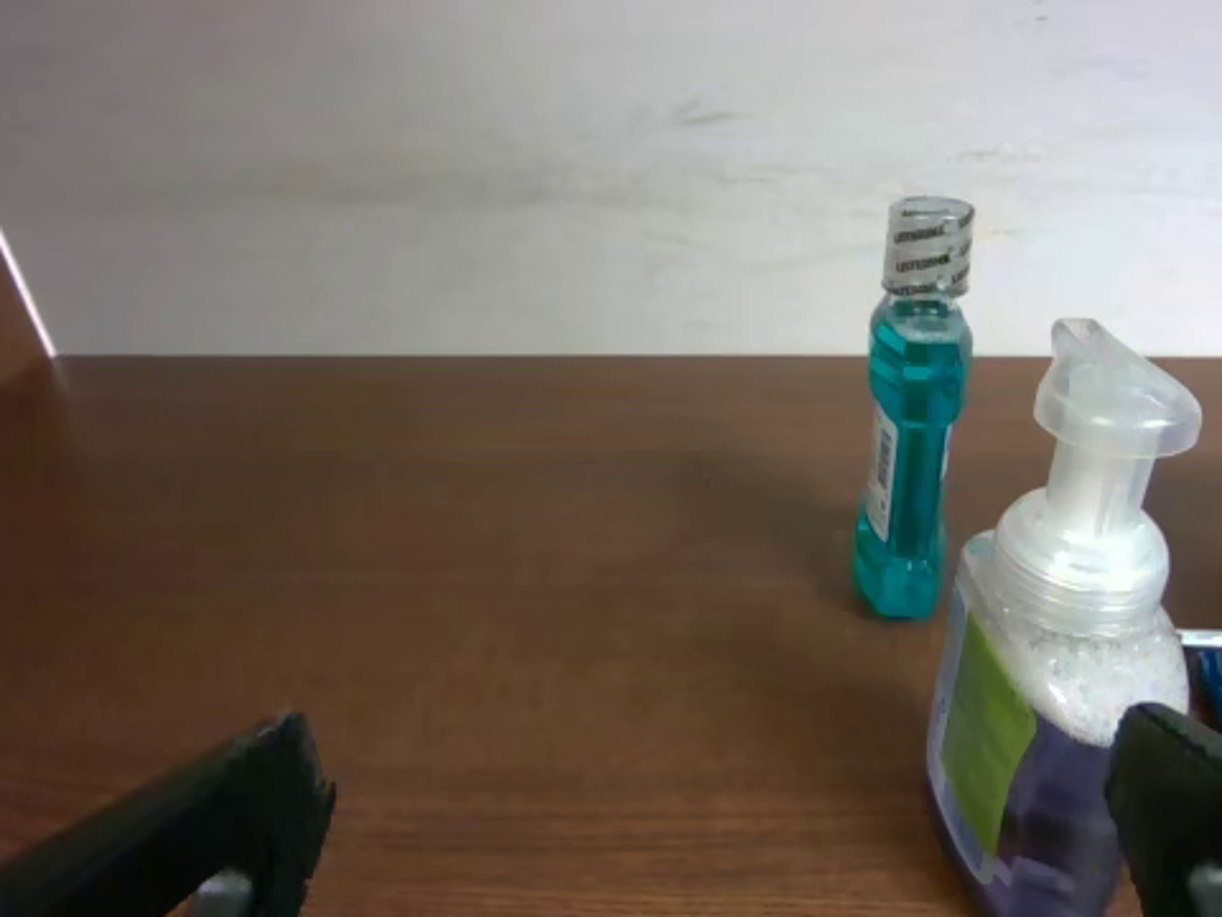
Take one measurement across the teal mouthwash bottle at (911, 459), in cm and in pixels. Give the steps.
Actual size: about 17.7 cm
Edges: (900, 618), (931, 196)
Apparent size = sqrt((931 - 900)^2 + (618 - 196)^2) = 423 px
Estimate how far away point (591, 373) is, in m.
0.599
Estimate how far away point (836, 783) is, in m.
0.290
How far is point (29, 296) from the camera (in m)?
0.621
